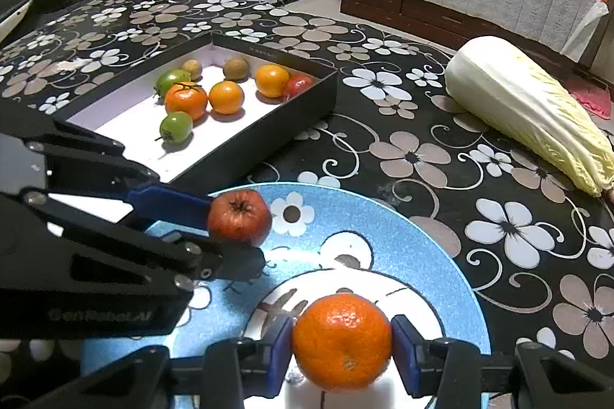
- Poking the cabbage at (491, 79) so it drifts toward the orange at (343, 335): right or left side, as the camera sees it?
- Right
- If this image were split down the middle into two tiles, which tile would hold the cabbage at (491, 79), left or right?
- Right
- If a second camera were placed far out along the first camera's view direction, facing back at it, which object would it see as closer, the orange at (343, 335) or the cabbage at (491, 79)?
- The cabbage
